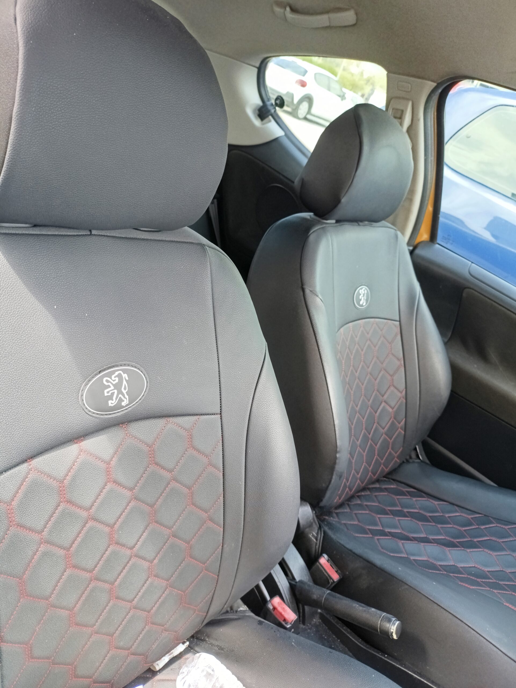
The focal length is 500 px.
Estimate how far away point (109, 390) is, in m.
0.536
